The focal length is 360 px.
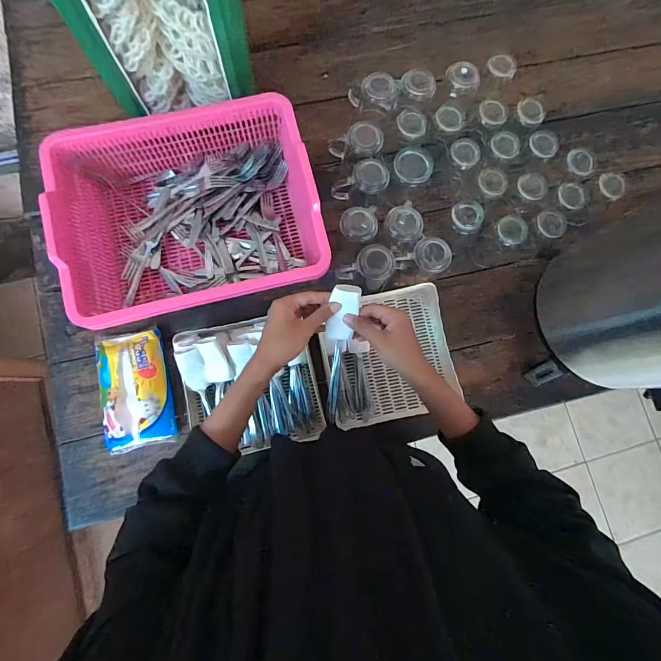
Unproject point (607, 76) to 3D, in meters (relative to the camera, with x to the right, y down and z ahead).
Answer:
(0.574, -0.527, 0.748)

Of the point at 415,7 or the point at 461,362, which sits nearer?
the point at 461,362

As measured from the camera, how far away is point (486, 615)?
1.236 ft

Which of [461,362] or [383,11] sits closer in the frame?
[461,362]

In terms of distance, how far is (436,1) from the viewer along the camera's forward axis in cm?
75.3

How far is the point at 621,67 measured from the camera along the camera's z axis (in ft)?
2.437

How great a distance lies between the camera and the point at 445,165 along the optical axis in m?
0.669

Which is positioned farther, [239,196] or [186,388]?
[239,196]

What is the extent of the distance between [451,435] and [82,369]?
1.979ft

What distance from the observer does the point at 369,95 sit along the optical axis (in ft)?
2.102

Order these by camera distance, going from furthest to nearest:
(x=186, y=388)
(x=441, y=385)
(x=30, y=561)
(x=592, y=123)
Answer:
(x=30, y=561) → (x=592, y=123) → (x=186, y=388) → (x=441, y=385)

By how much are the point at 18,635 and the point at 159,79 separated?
1217 millimetres

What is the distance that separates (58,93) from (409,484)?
933mm

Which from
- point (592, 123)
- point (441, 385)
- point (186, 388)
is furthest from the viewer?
point (592, 123)

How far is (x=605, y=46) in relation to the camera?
0.740 meters

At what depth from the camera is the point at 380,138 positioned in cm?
62.3

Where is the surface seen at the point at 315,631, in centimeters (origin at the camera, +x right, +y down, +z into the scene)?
(-1.7, 33.9, 40.5)

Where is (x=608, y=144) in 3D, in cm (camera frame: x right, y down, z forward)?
(57.2, -38.3, 74.4)

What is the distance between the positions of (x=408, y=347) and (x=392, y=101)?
1.578 feet

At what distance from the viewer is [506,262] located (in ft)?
2.198

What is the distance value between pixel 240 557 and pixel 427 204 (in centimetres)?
65.8

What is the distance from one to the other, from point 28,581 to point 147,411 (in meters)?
0.725

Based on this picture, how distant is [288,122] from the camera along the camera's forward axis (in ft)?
1.874
